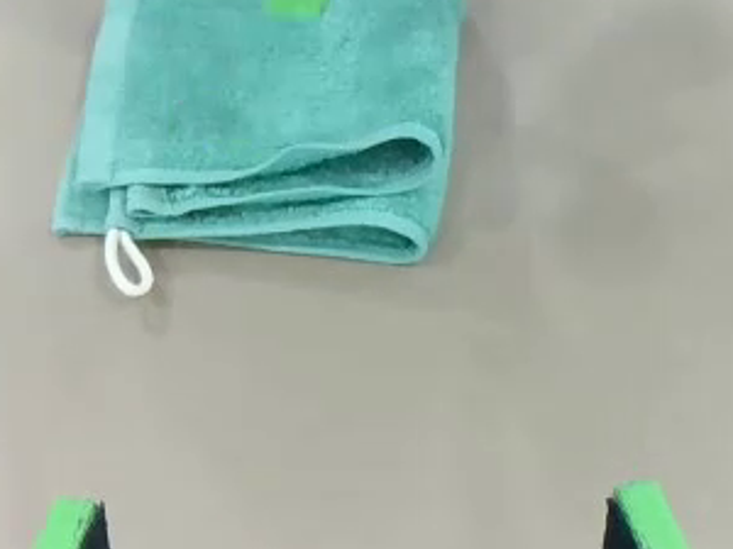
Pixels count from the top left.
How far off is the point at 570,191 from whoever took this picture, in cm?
41.3cm.
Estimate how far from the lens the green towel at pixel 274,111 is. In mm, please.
428mm.
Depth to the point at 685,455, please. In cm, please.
34.8cm.
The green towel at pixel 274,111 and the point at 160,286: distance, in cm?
10.6cm.
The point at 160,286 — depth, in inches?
15.2in.
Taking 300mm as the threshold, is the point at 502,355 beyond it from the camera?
Yes.
